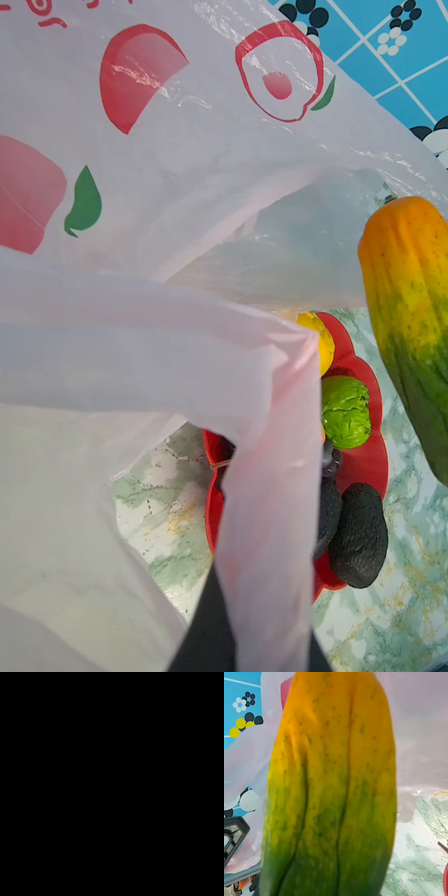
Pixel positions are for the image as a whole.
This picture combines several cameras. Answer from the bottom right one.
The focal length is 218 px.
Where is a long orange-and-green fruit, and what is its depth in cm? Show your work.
Location: (330, 779)
Edge pixels: (266, 807), (396, 818)
Span in pixels = sqrt((396 - 266)^2 + (818 - 807)^2) = 130 px
Physical span ≈ 4.0 cm
Distance = focal length * physical span / span in pixels = 218 * 4.0 / 130 = 6.7 cm
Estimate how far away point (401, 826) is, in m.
0.312
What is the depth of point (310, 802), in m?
0.064
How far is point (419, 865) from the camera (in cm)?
29.7
